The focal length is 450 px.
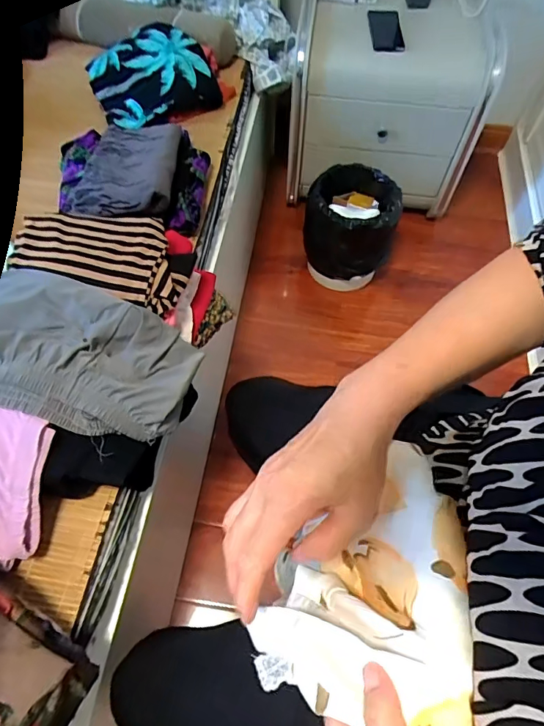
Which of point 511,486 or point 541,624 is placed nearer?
point 541,624

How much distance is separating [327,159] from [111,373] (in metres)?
1.06

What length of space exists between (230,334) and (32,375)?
683 millimetres

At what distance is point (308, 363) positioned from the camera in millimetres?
1208

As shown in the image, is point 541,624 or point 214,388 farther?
point 214,388

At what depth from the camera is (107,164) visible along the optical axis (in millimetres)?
793

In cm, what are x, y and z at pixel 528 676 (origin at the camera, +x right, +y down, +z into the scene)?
(11.2, 13.7, 19.8)

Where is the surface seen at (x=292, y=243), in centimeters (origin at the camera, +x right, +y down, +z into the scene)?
(6.8, -38.9, 146.8)

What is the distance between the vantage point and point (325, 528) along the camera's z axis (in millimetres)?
285

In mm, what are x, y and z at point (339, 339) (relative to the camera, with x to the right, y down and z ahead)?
(182, -64, 1216)

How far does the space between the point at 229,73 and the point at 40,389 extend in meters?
0.93

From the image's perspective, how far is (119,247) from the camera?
2.053ft

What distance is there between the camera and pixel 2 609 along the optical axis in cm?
45.4

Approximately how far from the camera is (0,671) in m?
0.40

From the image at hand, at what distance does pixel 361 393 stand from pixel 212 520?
2.456 ft

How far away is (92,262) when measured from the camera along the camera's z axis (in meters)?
0.61

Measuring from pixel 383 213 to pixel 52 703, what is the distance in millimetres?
1049

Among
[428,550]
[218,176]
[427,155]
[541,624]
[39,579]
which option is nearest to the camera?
[541,624]

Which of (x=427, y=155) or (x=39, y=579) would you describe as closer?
(x=39, y=579)

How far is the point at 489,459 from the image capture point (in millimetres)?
269

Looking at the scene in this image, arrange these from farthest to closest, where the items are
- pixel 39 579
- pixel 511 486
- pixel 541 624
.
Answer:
pixel 39 579 > pixel 511 486 > pixel 541 624

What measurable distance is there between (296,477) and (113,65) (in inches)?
44.04

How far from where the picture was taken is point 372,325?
1.24 m
